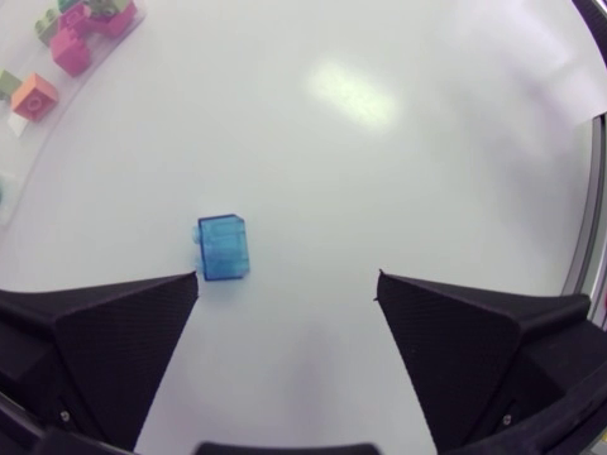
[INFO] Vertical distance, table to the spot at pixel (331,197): 0.000m
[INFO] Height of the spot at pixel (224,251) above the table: 0.031m
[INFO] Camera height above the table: 0.166m
